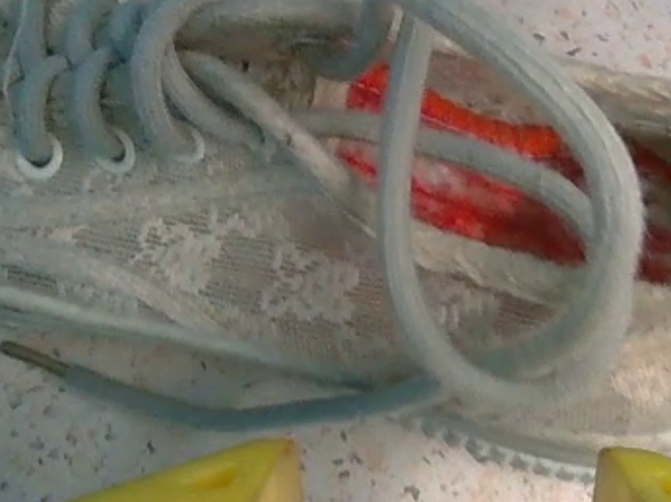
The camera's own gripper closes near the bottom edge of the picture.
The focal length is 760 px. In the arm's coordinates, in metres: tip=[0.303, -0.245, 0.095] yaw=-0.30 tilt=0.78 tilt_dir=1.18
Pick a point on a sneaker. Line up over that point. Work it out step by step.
Sneaker: pixel (97, 125)
Where the gripper would land: (417, 469)
Offset right in the image ≈ -0.059 m
Offset up in the image ≈ 0.057 m
Image right, in the arm's axes = (cos(yaw), sin(yaw)) = (cos(-0.30), sin(-0.30)) = (0.955, -0.296)
Image up, in the arm's axes = (-sin(yaw), cos(yaw)) = (0.296, 0.955)
Move = offset right × image right + offset up × image up = -0.059 × (0.955, -0.296) + 0.057 × (0.296, 0.955) = (-0.039, 0.072) m
Target = tip + move = (0.303, -0.245) + (-0.039, 0.072) = (0.264, -0.173) m
Length of the move = √((-0.039)² + 0.072²) = 0.082 m
Already lined up (within 0.02 m)? 0.082 ≥ 0.02, so no
